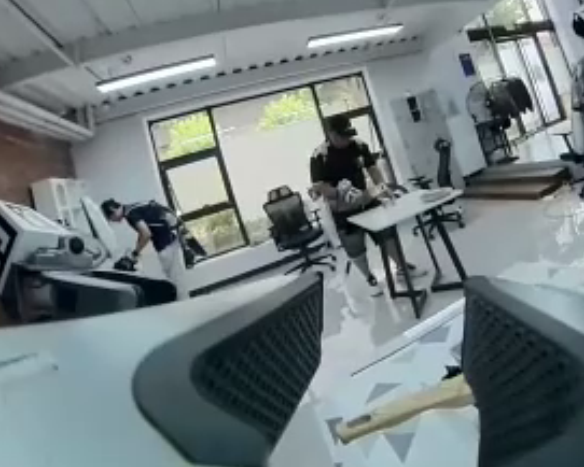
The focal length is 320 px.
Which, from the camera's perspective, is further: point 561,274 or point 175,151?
point 175,151

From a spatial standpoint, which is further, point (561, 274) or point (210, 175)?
point (210, 175)

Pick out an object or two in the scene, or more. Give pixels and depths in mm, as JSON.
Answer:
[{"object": "wooden handle", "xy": [408, 407], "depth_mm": 363}]

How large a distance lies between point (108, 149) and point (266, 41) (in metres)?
2.827

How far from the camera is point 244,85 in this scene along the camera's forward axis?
4714mm

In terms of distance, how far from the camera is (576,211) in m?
2.315

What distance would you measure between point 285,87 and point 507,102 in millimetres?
3502

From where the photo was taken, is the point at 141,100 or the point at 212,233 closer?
the point at 141,100

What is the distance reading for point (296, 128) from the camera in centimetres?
511.2

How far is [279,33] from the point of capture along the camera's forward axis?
3.521 meters

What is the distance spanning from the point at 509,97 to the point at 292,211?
3635 mm

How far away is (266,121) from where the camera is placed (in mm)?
5061

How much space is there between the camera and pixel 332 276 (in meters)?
3.882

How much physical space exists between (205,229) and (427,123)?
149.41 inches

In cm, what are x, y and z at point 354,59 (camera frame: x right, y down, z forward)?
(89.1, -274.7, 466.6)

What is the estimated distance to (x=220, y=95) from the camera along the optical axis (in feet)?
15.909

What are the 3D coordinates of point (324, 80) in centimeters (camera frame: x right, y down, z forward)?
(42.0, -236.5, 478.9)

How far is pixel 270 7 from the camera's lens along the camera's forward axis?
2728 millimetres
